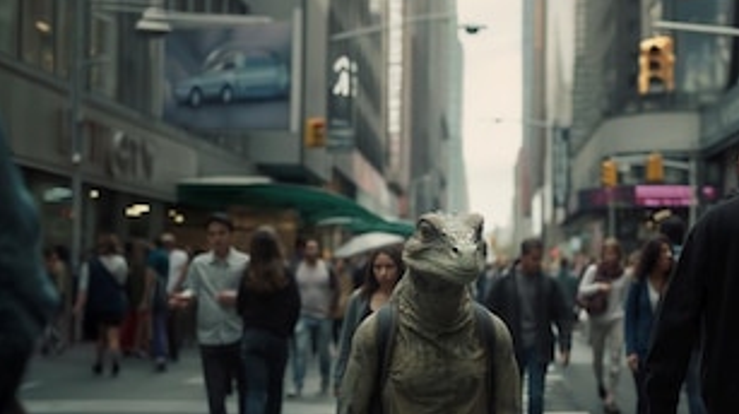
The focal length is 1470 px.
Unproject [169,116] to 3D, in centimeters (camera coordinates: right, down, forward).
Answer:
(-497, -224, 3729)

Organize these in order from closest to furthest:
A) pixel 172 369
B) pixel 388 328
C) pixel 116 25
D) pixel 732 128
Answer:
pixel 388 328 → pixel 172 369 → pixel 116 25 → pixel 732 128

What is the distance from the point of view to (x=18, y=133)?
1085 inches

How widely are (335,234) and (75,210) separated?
45839 millimetres

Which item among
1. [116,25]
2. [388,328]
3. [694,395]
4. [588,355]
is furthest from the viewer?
[116,25]

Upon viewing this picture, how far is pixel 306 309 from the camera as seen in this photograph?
60.5 ft

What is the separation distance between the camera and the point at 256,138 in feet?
189

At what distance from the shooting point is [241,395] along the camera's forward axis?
1170cm

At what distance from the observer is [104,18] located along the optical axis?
36.0 m

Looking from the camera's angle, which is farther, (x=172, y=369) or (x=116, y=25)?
(x=116, y=25)

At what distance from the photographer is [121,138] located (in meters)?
35.6

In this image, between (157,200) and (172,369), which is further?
(157,200)

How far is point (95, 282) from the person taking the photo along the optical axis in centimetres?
1990

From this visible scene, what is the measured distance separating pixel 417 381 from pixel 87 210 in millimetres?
29478

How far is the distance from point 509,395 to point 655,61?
26.3m

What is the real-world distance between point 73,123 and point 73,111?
0.29 metres

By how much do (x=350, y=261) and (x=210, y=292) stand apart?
17441 mm

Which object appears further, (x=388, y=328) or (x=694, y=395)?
(x=694, y=395)

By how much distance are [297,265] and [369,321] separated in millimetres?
14831

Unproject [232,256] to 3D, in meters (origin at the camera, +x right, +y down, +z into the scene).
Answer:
(-1.14, 0.41, 12.35)

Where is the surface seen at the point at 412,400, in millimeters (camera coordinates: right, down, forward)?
(124, 559, 4214)

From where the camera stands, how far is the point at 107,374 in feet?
67.1

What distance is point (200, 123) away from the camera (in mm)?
37698
